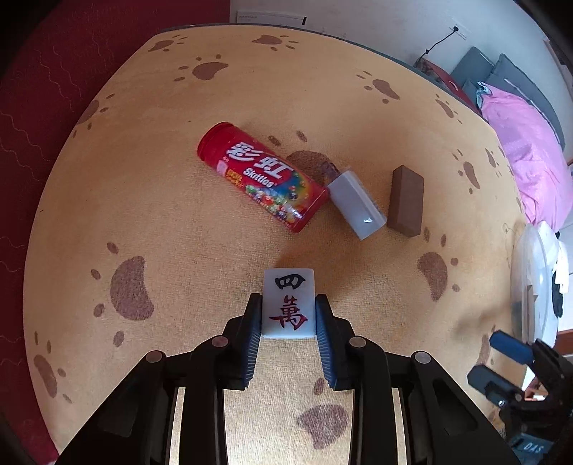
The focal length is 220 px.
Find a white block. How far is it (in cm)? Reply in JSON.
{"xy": [287, 288], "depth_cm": 11.5}
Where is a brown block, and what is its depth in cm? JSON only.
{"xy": [407, 196], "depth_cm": 15.9}
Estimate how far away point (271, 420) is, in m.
0.115
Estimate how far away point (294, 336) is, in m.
0.109
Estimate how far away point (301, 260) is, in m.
0.145
